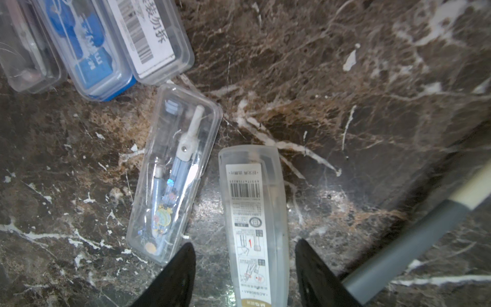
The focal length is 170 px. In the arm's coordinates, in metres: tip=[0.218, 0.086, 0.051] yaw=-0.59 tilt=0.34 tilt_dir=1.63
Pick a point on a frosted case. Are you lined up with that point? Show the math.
Frosted case: at (255, 199)
Spot straight below the gripper: (252, 223)
Gap right in the image ≈ 0.001 m
Gap up in the image ≈ 0.016 m
Image right, in the arm's axes = (cos(yaw), sin(yaw)) = (cos(-0.59), sin(-0.59)) = (0.831, -0.556)
Image up, in the arm's axes = (-sin(yaw), cos(yaw)) = (0.556, 0.831)
Move = gap right × image right + gap up × image up = 0.001 × (0.831, -0.556) + 0.016 × (0.556, 0.831) = (0.010, 0.013) m
New position = tip + move = (0.218, 0.086) + (0.010, 0.013) = (0.228, 0.099) m
Distance to move = √(0.010² + 0.013²) = 0.016 m
Lined up (within 0.02 m)? 0.016 < 0.02, so yes
